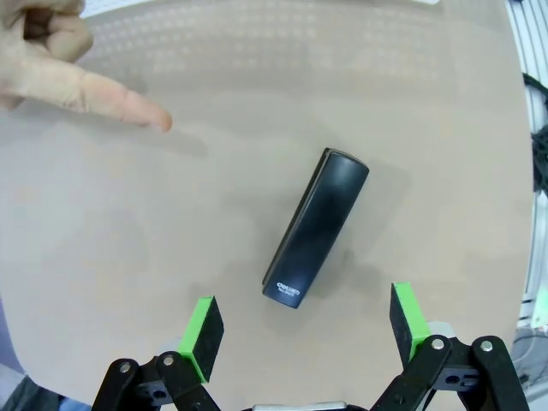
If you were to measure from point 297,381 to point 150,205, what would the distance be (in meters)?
0.204

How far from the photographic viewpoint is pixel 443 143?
0.764ft

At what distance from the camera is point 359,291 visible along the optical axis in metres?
0.245

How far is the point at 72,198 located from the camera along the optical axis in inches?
9.97

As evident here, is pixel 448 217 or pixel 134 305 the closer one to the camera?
pixel 448 217

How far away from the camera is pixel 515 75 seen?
223 mm

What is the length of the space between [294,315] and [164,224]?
0.133 meters

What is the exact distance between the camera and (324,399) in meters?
0.253

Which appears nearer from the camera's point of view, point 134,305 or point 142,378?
point 142,378

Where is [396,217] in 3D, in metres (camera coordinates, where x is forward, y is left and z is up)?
(0.239, -0.099, -0.006)

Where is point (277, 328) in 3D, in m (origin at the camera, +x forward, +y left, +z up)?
(0.251, -0.003, -0.100)

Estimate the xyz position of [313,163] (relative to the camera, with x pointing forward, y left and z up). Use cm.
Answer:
(24.1, -3.1, 3.7)

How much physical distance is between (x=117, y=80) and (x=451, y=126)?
0.301m

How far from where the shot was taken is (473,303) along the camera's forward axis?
238 millimetres

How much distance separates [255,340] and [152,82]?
242mm

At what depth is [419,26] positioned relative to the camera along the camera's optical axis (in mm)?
227

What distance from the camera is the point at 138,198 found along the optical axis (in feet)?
0.820

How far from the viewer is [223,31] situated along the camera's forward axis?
0.778ft

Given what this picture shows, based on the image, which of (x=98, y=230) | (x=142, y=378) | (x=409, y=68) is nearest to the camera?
(x=142, y=378)

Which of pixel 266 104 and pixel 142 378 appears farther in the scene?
pixel 266 104

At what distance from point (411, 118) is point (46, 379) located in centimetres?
49.8

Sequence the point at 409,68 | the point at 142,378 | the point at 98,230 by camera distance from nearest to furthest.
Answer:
1. the point at 142,378
2. the point at 409,68
3. the point at 98,230

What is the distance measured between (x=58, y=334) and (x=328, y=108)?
0.358 metres
